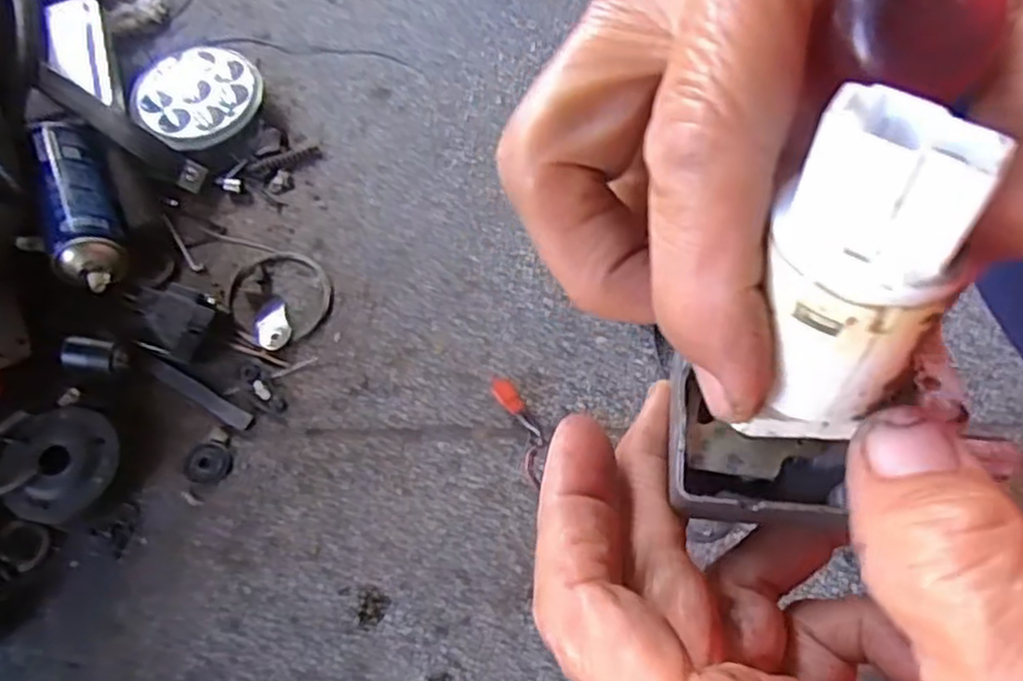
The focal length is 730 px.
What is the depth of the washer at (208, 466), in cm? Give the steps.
Edge pixels: (183, 463), (233, 463)
Real size ≈ 4.6 cm
Apparent size = 233 − 183 = 50 px
Distance = focal length × real size ÷ apparent size = 730 × 4.6 ÷ 50 = 67.2 cm
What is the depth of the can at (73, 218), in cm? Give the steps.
Edge pixels: (62, 120), (97, 294)
Real size ≈ 17.2 cm
Apparent size = √((97 − 62)² + (294 − 120)²) = 177 px
Distance = focal length × real size ÷ apparent size = 730 × 17.2 ÷ 177 = 70.9 cm
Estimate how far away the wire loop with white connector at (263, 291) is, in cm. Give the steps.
Edge pixels: (225, 296), (334, 296)
Real size ≈ 10.7 cm
Apparent size = 334 − 225 = 109 px
Distance = focal length × real size ÷ apparent size = 730 × 10.7 ÷ 109 = 71.7 cm
